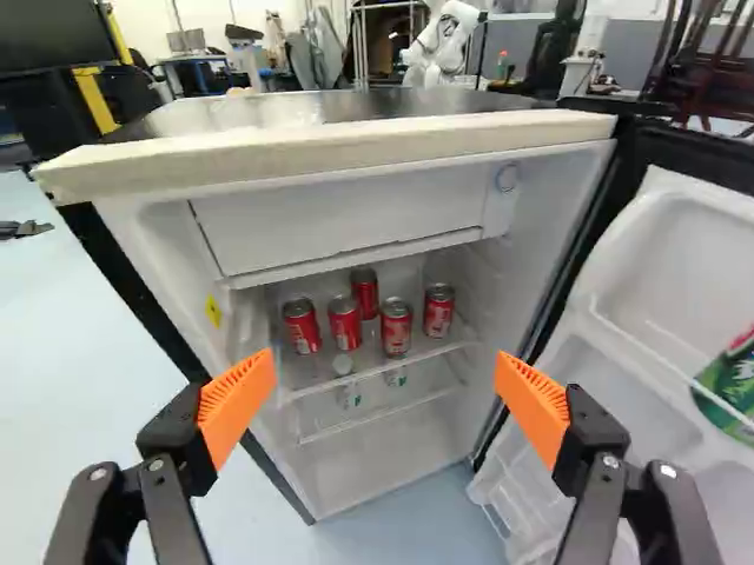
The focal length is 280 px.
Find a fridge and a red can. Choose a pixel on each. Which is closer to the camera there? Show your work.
Fridge: pixel (584, 238), depth ~ 32.5 cm
Red can: pixel (299, 314), depth ~ 48.8 cm
Compare the depths: 32.5 < 48.8
Closer: fridge
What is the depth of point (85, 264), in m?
1.483
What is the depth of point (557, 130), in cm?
24.3
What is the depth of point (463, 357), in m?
0.646
